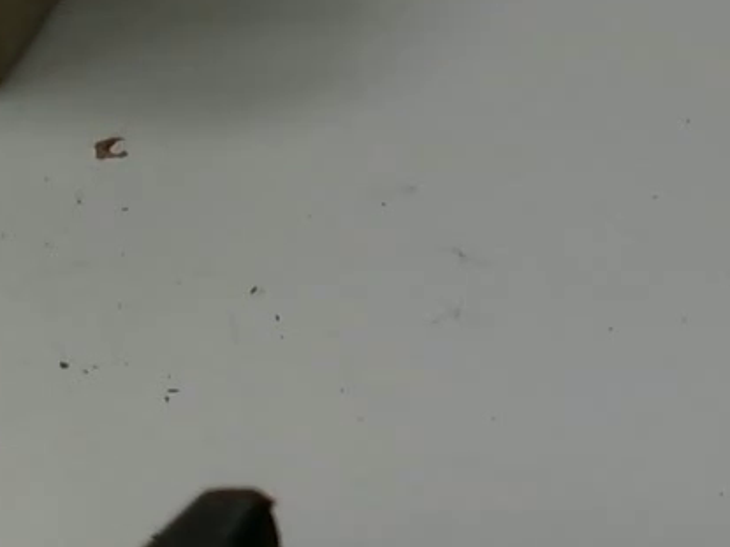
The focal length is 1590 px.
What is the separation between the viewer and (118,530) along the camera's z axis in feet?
1.081

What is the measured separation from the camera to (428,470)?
0.337 m

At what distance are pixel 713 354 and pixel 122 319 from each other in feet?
0.445

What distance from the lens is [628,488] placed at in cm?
33.0

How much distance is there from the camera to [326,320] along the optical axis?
0.375m

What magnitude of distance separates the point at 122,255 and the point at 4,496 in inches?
3.06

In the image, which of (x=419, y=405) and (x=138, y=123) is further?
(x=138, y=123)

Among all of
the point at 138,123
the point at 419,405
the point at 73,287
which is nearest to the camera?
the point at 419,405

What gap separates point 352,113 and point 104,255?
0.272ft

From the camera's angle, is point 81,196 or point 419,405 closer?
point 419,405

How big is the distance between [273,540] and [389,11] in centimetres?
37.9

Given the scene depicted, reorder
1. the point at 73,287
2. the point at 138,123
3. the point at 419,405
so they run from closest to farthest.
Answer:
the point at 419,405
the point at 73,287
the point at 138,123

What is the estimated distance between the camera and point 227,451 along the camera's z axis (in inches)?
13.57

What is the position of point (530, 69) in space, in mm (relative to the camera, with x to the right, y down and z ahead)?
(47, -59, 457)

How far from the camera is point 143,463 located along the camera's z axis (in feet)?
1.126

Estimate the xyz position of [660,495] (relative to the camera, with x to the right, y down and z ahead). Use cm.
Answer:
(6.1, 4.6, 32.7)

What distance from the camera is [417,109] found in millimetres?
442

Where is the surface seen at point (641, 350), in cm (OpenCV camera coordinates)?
(6.3, 1.8, 36.2)

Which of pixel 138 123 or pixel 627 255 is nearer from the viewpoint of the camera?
pixel 627 255

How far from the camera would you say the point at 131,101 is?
1.475ft

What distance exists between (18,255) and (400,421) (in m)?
0.109

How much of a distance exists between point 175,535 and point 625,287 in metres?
0.280

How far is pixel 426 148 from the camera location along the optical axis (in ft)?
1.404
